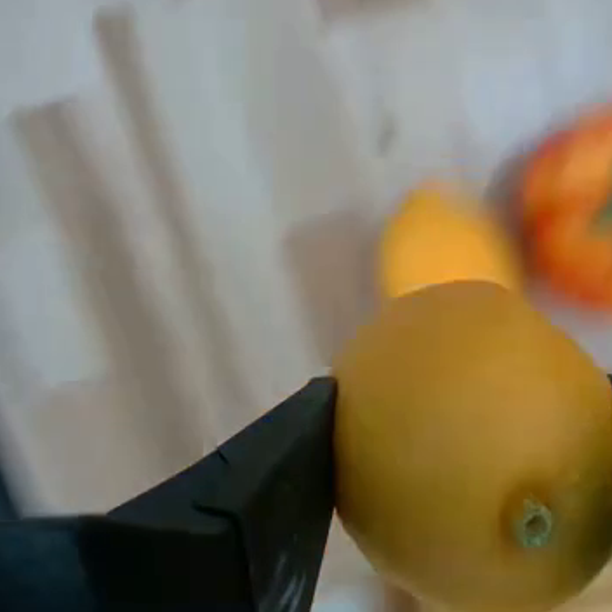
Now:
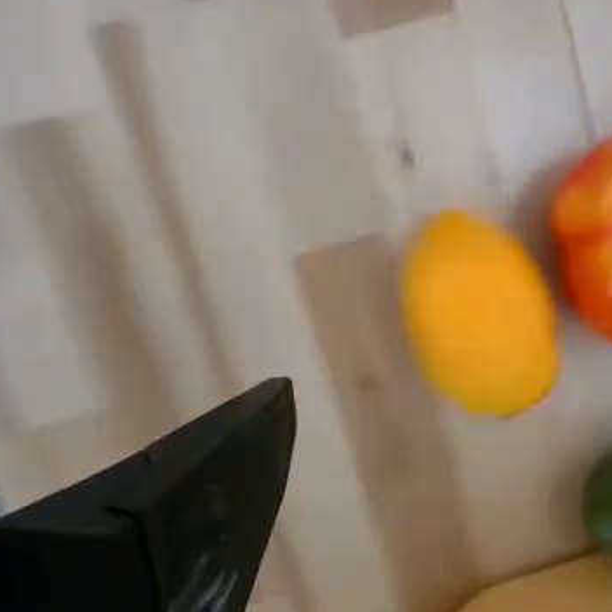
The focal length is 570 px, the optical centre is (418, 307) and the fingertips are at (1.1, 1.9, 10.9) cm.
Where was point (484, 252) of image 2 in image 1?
[461, 227]
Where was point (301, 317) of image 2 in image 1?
[291, 288]
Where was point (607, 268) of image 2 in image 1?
[567, 243]
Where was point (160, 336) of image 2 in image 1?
[161, 307]
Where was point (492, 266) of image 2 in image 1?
[463, 237]
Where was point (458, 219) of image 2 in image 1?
[436, 195]
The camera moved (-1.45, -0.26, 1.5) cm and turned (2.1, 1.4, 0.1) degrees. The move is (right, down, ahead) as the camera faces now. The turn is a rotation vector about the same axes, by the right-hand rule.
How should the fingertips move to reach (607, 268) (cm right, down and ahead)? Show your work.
In image 1: (567, 243)
Lens distortion: small
Without the rotation = (567, 243) rotated by (-2.1, -1.4, -0.1) degrees = (552, 264)
Parallax in x = 552 - 607 = -55 px
Pixels from centre = 552 - 418 = 134 px
Depth = (focal length × move right - pixels from centre × move ahead) / parallax = (570 × (-1.45) - 134 × 1.5) / (-55) = (-826.5 - 201) / (-55) = -1027.5 / (-55) = 18.7 cm
Right of the camera = (x - centre x) × depth / focal length = (607 - 418) × 18.7 / 570 = 6.2 cm
Down from the camera = (y - centre y) × depth / focal length = (268 - 307) × 18.7 / 570 = -1.3 cm
Offset = (right, down, depth) - fingertips = (6.2, -1.3, 18.7) - (1.1, 1.9, 10.9) = (5.1, -3.2, 7.8) cm
Would closing now pinch that exact spot? no
